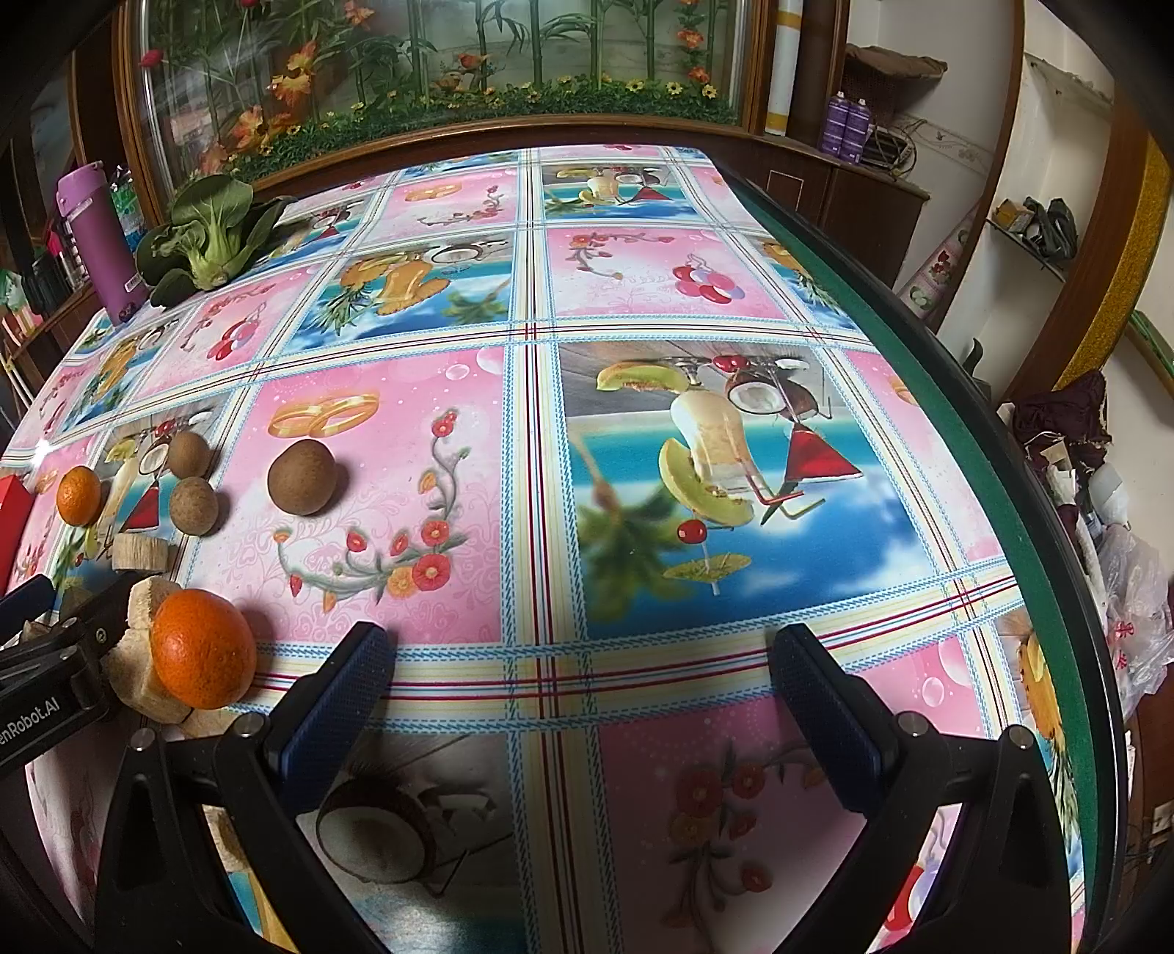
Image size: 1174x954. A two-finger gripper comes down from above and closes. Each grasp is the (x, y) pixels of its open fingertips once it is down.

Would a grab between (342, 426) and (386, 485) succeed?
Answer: No

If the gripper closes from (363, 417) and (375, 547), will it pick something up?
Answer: No

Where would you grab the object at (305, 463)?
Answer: [[258, 495], [376, 475]]

